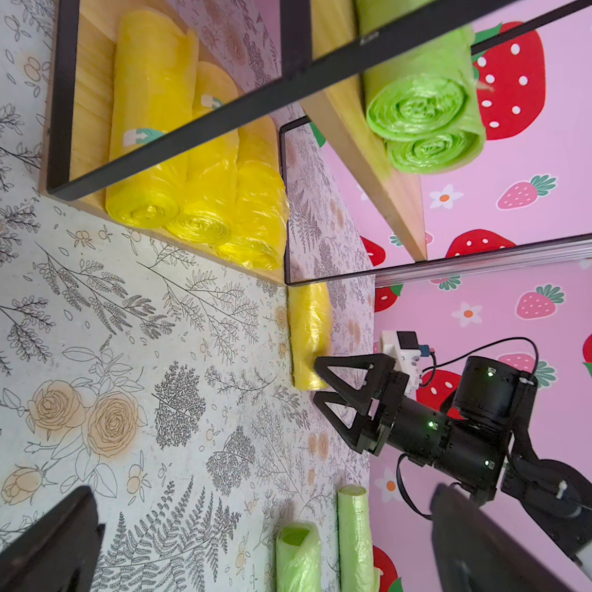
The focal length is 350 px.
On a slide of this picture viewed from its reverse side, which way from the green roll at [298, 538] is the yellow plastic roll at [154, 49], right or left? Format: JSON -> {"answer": "right"}
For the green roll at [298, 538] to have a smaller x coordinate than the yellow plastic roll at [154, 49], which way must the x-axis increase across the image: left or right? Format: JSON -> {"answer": "left"}
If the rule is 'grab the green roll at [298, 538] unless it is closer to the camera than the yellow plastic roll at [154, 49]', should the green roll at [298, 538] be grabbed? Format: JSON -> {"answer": "yes"}
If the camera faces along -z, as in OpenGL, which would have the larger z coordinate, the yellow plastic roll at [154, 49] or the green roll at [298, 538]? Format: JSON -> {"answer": "the yellow plastic roll"}
